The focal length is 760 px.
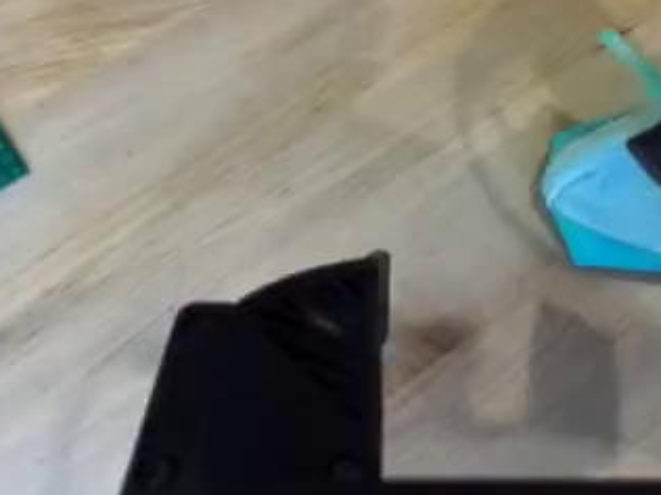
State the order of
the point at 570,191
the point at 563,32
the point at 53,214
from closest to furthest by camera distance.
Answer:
the point at 570,191 < the point at 53,214 < the point at 563,32

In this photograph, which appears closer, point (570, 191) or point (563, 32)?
point (570, 191)

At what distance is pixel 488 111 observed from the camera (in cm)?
41.4

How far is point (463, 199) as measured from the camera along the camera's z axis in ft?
1.32

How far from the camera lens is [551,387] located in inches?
15.13

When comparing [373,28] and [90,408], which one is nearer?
[90,408]

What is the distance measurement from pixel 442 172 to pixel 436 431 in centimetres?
13.5

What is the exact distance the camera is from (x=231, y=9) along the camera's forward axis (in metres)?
0.42

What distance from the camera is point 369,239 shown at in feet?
1.30

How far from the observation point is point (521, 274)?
39.6 cm

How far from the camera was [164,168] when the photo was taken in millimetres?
403

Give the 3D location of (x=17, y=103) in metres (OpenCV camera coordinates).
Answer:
(-0.162, -0.076, 0.408)

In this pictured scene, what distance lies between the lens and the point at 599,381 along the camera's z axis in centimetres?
38.5

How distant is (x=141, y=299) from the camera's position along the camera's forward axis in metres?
0.39

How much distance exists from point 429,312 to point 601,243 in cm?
9.5

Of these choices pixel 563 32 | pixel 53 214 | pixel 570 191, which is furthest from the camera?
pixel 563 32

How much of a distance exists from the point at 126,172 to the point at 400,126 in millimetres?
146

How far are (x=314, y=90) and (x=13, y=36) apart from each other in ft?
0.53

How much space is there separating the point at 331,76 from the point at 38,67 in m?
0.15

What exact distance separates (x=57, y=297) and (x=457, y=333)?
0.655ft

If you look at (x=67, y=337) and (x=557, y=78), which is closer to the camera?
(x=67, y=337)

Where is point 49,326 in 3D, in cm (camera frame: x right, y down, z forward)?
(-13.6, 3.8, 38.5)

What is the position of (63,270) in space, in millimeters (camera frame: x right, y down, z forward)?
(-132, 11, 391)
